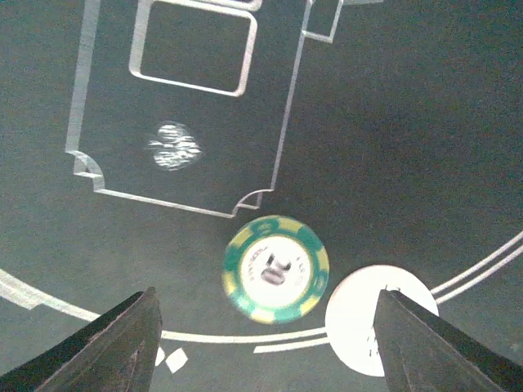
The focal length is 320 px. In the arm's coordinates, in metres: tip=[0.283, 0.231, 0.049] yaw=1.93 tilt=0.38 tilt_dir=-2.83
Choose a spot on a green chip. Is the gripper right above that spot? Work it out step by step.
Green chip: at (274, 277)
Going straight down, the gripper lands at: (265, 281)
Error right in the picture ~ 0.003 m
Error up in the picture ~ 0.001 m
Picture right, in the arm's axes = (cos(yaw), sin(yaw)) = (cos(1.93), sin(1.93)) = (-0.352, 0.936)
Picture up, in the arm's axes = (-sin(yaw), cos(yaw)) = (-0.936, -0.352)
Move = error right * picture right + error up * picture up = 0.003 * (-0.352, 0.936) + 0.001 * (-0.936, -0.352) = (-0.002, 0.002) m
Goal = tip + move = (0.283, 0.231) + (-0.002, 0.002) = (0.281, 0.233) m
Length of the move = sqrt((-0.002)**2 + 0.002**2) = 0.003 m
Lined up (within 0.02 m)? 0.003 < 0.02, so yes
